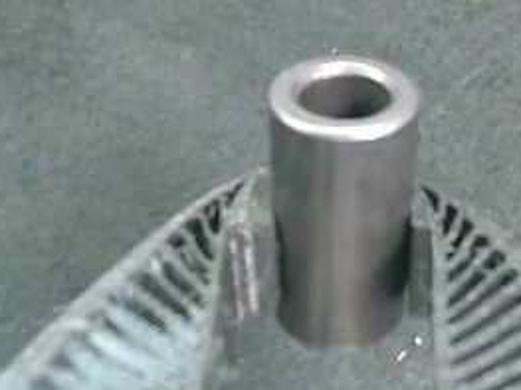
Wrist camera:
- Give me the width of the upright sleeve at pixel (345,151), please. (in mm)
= 18
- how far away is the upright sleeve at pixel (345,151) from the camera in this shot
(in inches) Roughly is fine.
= 4
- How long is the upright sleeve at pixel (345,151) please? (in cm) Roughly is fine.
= 4
